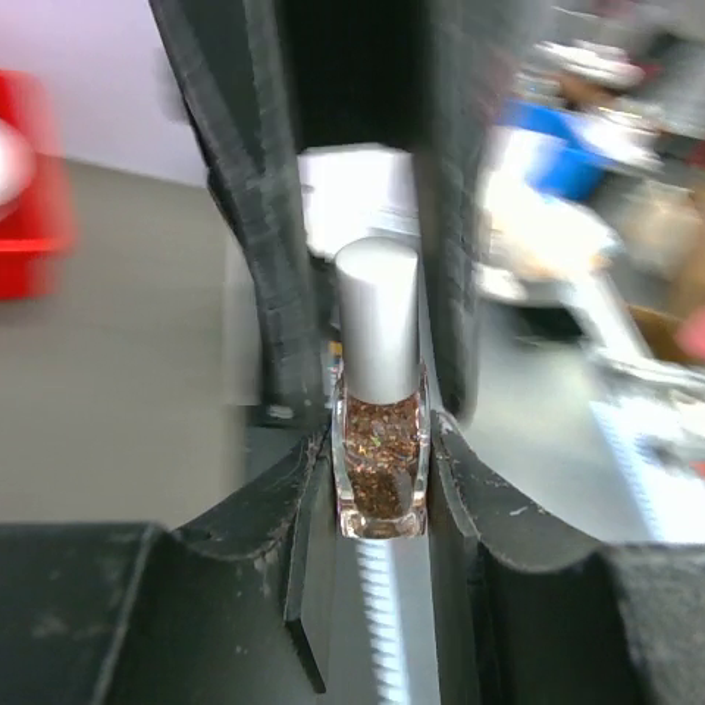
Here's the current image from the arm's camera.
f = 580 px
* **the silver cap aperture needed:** 0.015 m.
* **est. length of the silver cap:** 0.032 m.
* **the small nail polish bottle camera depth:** 0.119 m.
